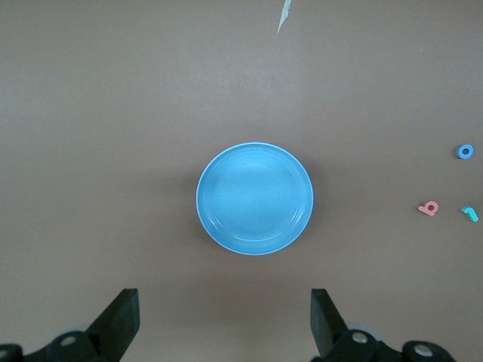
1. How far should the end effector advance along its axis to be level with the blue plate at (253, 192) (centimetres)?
Estimated 34.9 cm.
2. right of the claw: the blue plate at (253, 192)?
Yes
